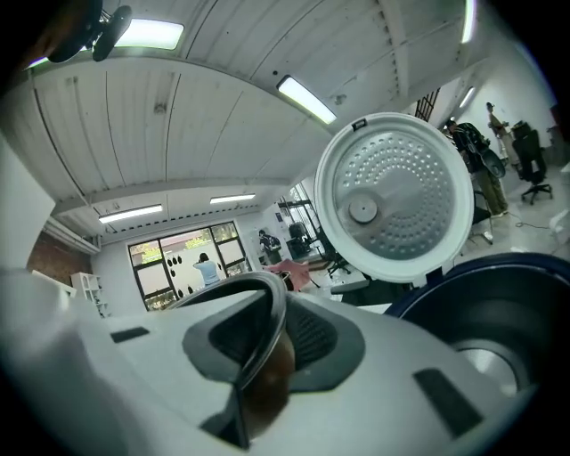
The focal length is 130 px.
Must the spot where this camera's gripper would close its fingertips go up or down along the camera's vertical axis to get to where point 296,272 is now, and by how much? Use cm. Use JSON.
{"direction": "down", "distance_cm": 71.8}

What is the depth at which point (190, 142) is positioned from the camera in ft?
4.92

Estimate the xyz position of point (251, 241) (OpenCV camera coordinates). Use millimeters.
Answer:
(-845, 468, 4384)

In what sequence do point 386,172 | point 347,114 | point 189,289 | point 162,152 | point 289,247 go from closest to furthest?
point 386,172
point 162,152
point 347,114
point 189,289
point 289,247

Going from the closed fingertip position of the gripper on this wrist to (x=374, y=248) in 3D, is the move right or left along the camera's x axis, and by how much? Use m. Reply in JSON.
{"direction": "right", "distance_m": 0.156}

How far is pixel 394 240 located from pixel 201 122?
2096 mm

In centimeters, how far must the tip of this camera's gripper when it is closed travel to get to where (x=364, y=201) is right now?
17.9

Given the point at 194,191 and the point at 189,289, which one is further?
the point at 189,289

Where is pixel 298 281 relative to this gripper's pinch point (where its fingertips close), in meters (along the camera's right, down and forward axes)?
(0.380, 0.883, 2.101)

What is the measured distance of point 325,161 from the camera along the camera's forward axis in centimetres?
19.5

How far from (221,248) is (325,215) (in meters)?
4.58

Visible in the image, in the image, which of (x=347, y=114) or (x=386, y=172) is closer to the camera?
(x=386, y=172)

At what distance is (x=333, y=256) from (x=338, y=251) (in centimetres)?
261.5

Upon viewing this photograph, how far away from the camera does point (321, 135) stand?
252.3 centimetres

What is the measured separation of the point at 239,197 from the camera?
3145 millimetres

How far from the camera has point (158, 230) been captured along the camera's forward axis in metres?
3.05

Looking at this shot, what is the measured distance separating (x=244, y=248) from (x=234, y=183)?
243.9 cm

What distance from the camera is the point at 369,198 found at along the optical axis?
174mm

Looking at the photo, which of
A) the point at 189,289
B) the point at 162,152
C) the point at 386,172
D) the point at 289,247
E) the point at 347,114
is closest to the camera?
the point at 386,172

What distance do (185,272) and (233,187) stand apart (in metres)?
2.87

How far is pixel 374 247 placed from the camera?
0.586 feet

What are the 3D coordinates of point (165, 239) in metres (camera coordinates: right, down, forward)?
(-3.306, 0.339, 3.301)

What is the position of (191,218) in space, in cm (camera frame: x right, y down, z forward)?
(-260.0, -27.6, 371.2)

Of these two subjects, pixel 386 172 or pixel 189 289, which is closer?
pixel 386 172

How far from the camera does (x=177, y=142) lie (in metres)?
1.39

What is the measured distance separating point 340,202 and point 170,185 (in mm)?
2758

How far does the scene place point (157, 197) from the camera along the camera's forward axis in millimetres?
2087
